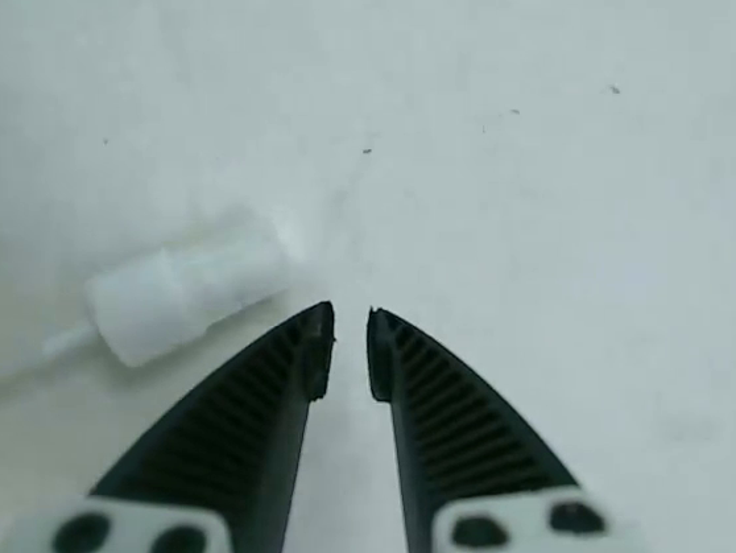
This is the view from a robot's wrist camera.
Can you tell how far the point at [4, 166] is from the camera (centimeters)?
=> 14.5 cm from the camera.
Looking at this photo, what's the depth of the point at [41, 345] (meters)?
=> That's 0.151 m.
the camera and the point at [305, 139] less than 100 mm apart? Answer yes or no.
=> No
